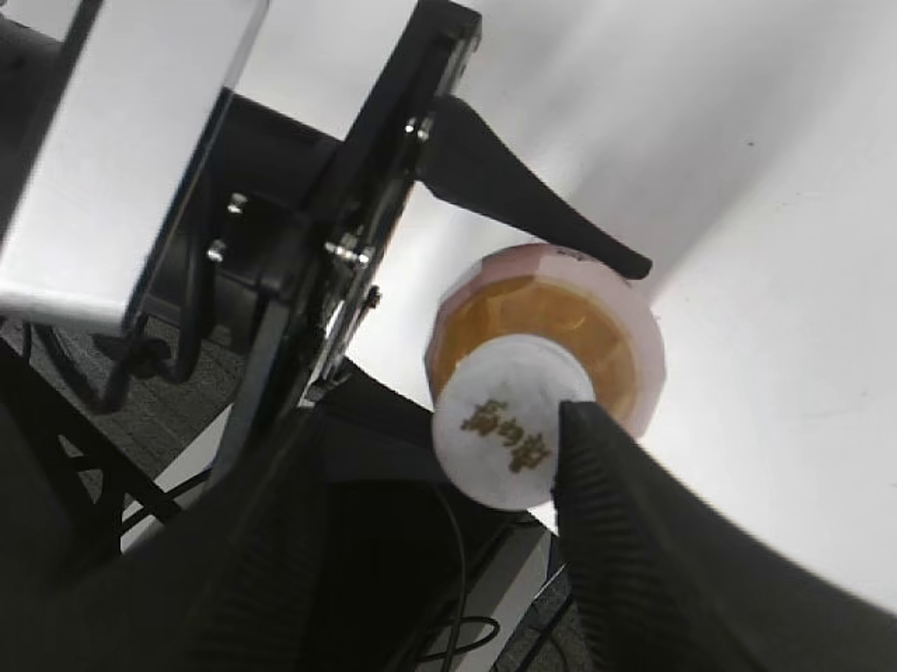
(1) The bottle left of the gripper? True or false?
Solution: false
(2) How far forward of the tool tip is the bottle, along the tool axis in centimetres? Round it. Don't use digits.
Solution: one centimetre
